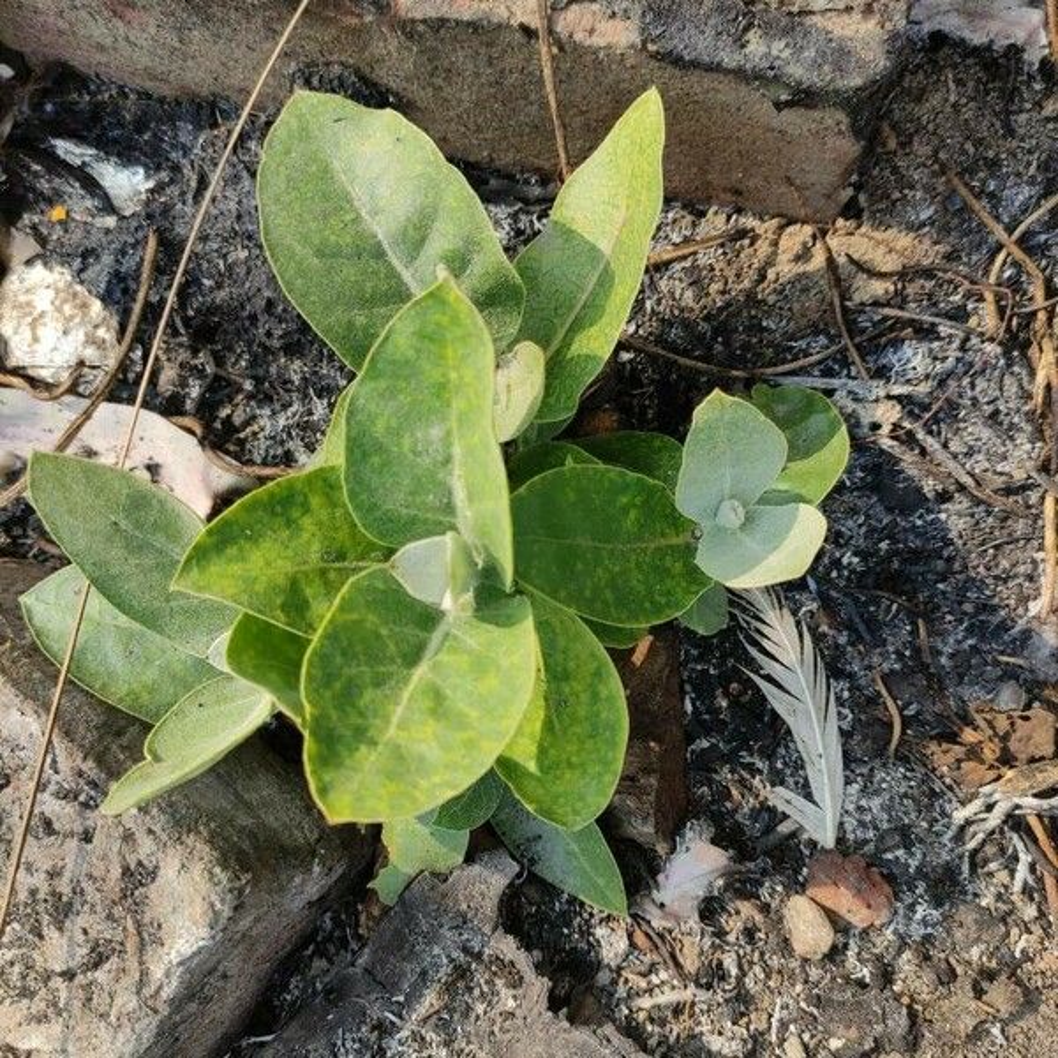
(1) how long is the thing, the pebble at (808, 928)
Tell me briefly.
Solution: It's 26 mm long.
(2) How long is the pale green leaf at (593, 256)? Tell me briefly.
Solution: 112 mm, roughly.
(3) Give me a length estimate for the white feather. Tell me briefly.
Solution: 101 mm, roughly.
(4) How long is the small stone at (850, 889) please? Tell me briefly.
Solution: It measures roughly 37 mm.
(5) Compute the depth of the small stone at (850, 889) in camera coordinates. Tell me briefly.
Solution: Its depth is about 687 mm.
